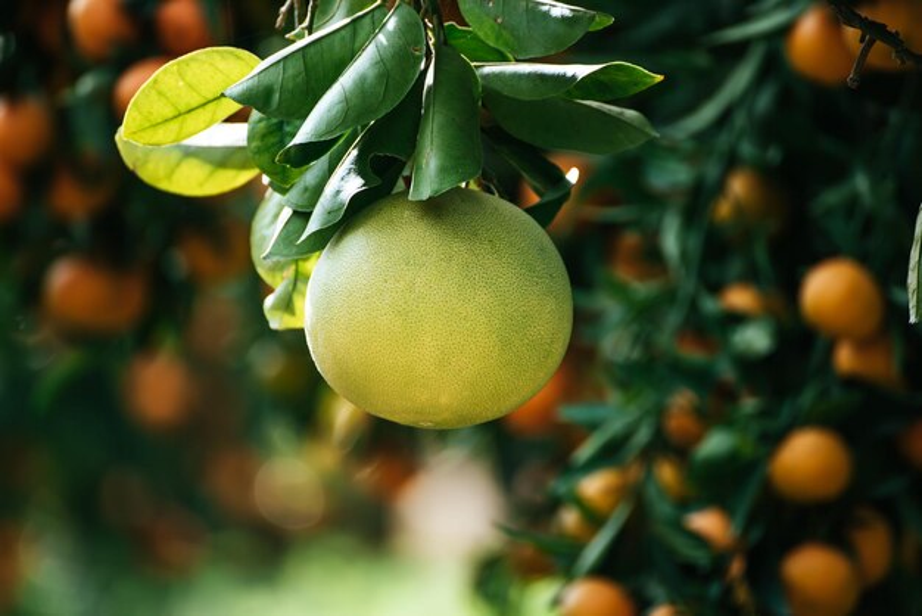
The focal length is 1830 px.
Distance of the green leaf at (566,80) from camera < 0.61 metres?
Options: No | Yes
No
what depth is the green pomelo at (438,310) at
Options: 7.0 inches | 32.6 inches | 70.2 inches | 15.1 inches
32.6 inches
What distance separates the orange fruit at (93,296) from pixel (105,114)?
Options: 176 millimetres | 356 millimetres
176 millimetres
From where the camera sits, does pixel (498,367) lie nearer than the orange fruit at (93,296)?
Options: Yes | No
Yes
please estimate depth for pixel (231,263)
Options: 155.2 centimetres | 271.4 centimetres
155.2 centimetres
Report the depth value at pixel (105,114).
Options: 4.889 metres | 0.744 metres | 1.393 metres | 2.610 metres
1.393 metres
